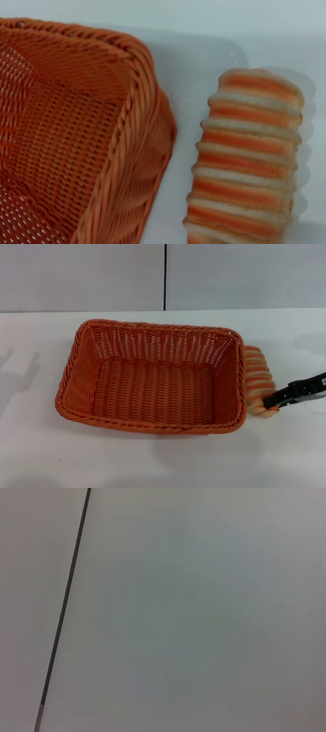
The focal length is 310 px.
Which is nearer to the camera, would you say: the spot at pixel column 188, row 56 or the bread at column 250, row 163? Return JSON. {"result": "bread at column 250, row 163"}
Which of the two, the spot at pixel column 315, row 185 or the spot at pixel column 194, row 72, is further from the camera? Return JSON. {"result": "spot at pixel column 194, row 72"}
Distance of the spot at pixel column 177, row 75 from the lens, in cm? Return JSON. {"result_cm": 30}
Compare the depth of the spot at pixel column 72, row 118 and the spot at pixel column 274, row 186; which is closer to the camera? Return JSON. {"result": "spot at pixel column 274, row 186"}
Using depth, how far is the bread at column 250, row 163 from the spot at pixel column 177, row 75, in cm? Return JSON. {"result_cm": 13}
